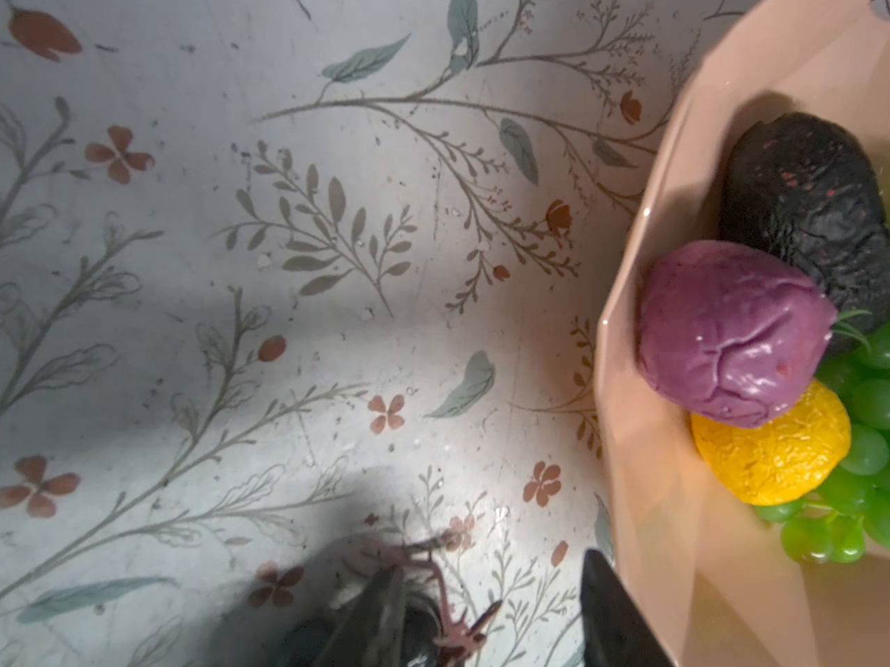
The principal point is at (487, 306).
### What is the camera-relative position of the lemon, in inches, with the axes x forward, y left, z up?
(6.5, -4.0, -2.0)

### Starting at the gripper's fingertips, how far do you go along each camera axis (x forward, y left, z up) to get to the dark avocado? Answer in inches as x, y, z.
(2.5, -4.2, 3.2)

